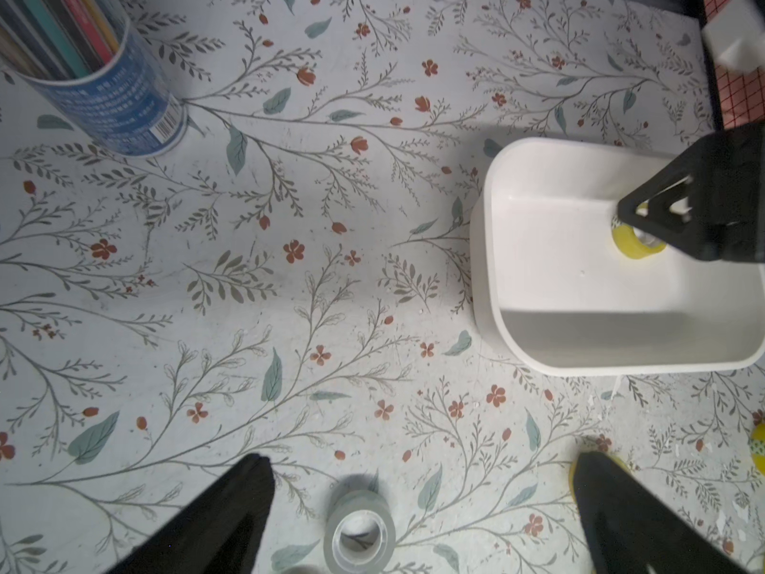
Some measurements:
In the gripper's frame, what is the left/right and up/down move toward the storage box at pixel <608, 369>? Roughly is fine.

To line the gripper up with the storage box at pixel <608, 369> in its own frame, it should move 128 millimeters to the right and 58 millimeters down.

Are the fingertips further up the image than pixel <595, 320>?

No.

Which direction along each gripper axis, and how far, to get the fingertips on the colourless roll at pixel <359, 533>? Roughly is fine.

Relative to the jaws and in their own frame, the colourless roll at pixel <359, 533> is 43 millimeters to the left, 163 millimeters down and 68 millimeters forward.

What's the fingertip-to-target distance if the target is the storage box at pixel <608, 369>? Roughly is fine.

The gap between the jaw tips and the storage box at pixel <608, 369> is about 178 millimeters.

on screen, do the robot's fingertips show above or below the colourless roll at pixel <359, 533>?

The robot's fingertips appear above the colourless roll at pixel <359, 533> in the frame.

